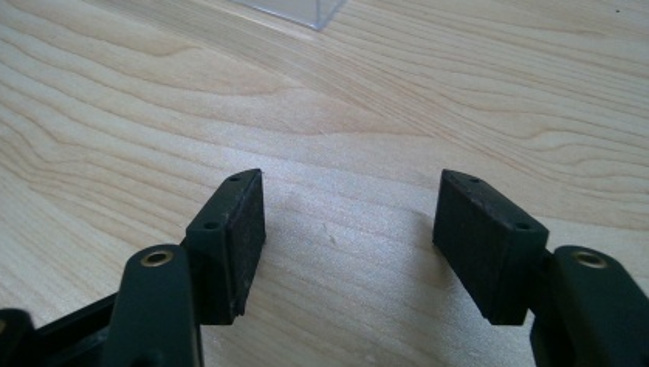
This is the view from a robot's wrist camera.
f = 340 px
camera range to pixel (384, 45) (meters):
0.154
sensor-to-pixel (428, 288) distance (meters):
0.102
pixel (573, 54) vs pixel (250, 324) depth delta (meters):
0.057
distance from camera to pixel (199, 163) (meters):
0.122
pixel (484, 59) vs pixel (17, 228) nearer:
pixel (17, 228)
